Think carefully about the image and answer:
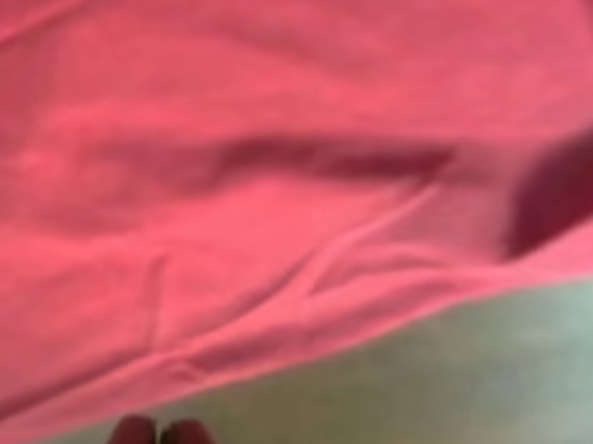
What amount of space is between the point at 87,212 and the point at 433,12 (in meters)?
0.120

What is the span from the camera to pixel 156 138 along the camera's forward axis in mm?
224

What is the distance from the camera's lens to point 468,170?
241mm

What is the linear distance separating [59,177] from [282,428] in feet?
0.468

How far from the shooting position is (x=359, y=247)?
0.254 meters

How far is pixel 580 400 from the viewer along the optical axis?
12.22 inches

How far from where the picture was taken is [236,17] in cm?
20.4

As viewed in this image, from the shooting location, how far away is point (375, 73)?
0.716 ft

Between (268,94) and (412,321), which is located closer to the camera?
(268,94)

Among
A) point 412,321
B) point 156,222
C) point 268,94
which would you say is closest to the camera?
point 268,94

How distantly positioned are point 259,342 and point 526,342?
9.5 cm

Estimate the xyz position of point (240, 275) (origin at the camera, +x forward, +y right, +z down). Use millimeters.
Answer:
(258, -20, 18)

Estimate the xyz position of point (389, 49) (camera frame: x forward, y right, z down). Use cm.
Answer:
(21.5, 2.5, -4.8)

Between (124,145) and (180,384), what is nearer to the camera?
(124,145)

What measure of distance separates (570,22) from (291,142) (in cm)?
8.2

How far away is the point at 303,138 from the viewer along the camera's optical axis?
0.749ft

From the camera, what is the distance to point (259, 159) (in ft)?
0.759

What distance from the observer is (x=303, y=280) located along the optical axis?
10.28 inches

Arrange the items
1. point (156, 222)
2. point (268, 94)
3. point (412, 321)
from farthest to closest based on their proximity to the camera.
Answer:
1. point (412, 321)
2. point (156, 222)
3. point (268, 94)

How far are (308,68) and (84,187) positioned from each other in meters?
0.078

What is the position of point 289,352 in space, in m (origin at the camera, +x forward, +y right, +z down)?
(0.282, -0.004, 0.047)

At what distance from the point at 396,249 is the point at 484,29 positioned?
7.7 cm
